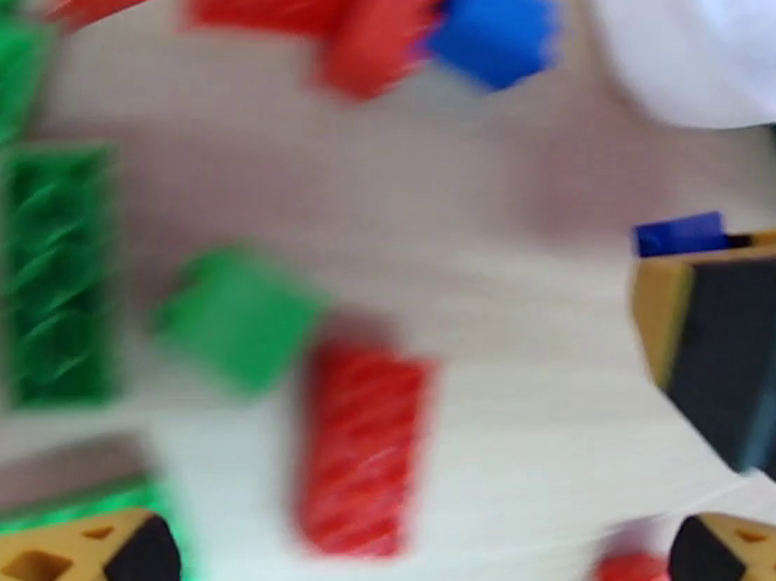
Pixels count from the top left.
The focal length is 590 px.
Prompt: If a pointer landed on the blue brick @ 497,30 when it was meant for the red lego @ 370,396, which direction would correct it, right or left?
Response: left

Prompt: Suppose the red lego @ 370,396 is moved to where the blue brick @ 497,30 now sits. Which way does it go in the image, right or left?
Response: right

